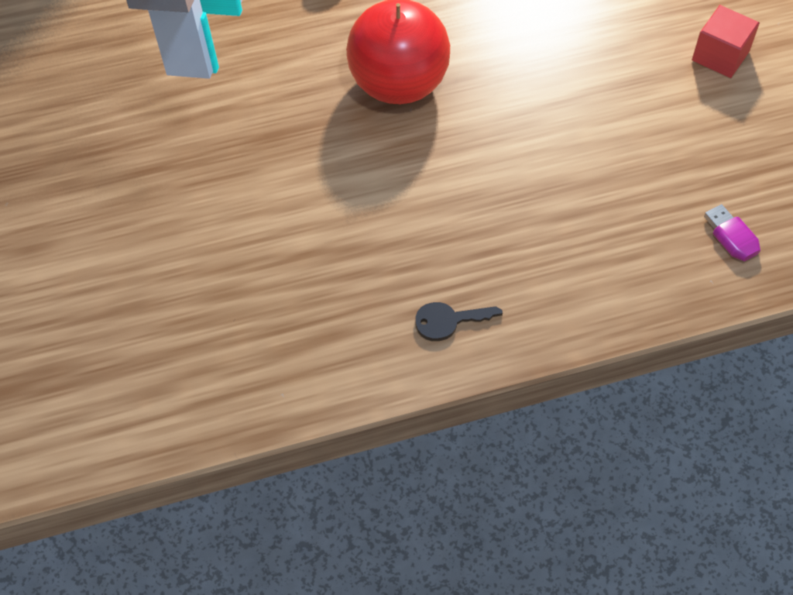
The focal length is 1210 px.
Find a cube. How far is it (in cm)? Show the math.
Pixel: (725, 41)
Edge pixels: (712, 69), (737, 13)
Span in pixels = √((737 − 712)² + (69 − 13)²) = 61 px
True span ≈ 3.6 cm
Distance = focal length × true span / span in pixels = 1210 × 3.6 / 61 = 71.4 cm
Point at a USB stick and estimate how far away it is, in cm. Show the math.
Pixel: (732, 233)
Edge pixels: (711, 209), (753, 256)
Span in pixels = √((753 − 711)² + (256 − 209)²) = 63 px
True span ≈ 3.7 cm
Distance = focal length × true span / span in pixels = 1210 × 3.7 / 63 = 71.1 cm
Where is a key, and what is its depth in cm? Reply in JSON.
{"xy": [448, 319], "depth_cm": 66.0}
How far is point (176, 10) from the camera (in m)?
0.532
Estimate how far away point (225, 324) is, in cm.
66.4
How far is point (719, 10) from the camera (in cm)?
74.6
